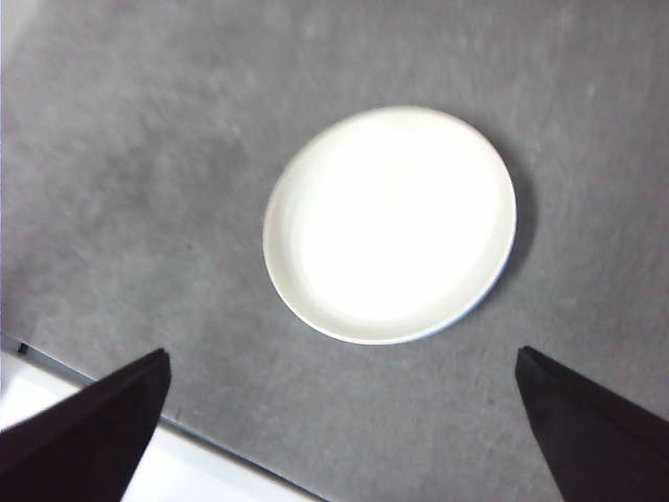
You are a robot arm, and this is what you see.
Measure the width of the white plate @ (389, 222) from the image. About 212 mm.
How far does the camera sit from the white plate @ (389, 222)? About 400 mm.
